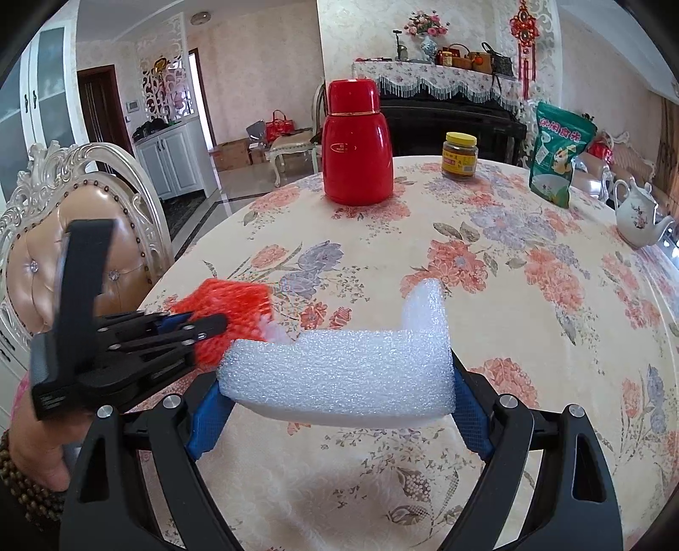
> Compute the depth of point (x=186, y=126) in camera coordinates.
211.8 centimetres, roughly.
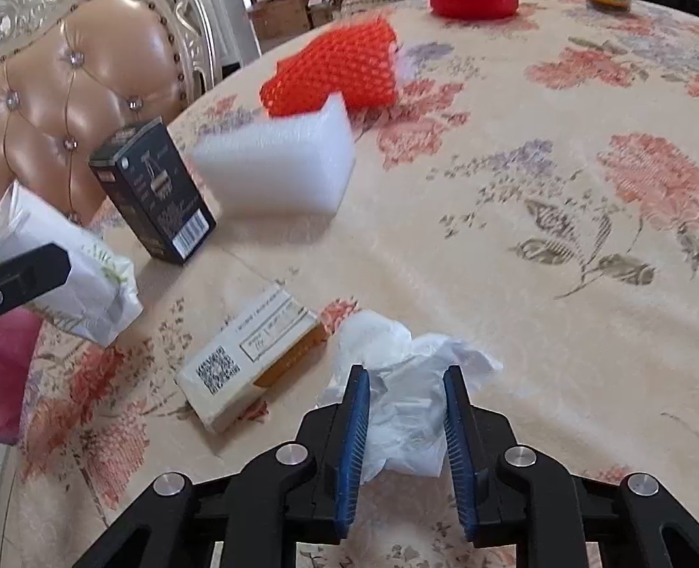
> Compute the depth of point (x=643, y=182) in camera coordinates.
20.3 centimetres, roughly.
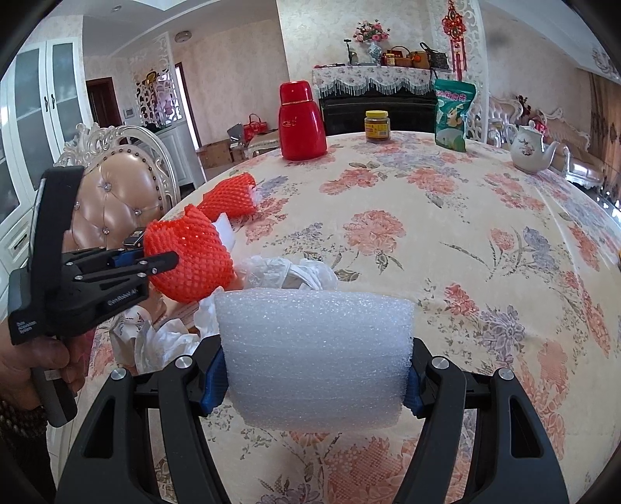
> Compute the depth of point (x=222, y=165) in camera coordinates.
368.1 centimetres, roughly.
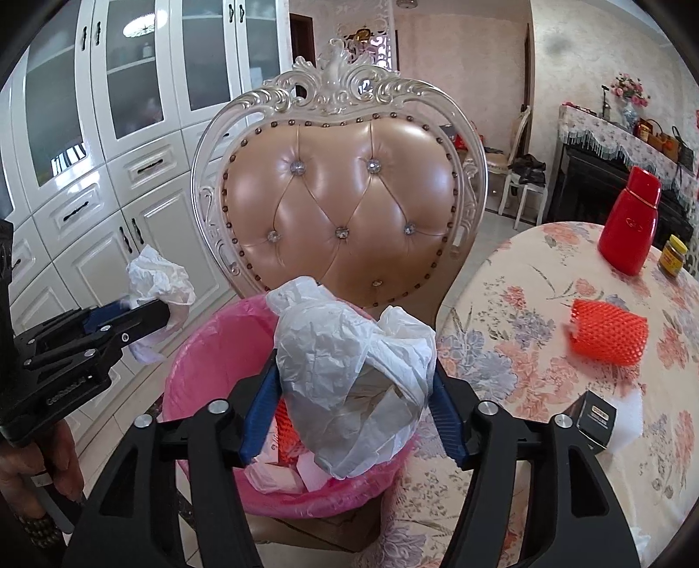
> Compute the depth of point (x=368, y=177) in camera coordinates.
41.1 centimetres, roughly.
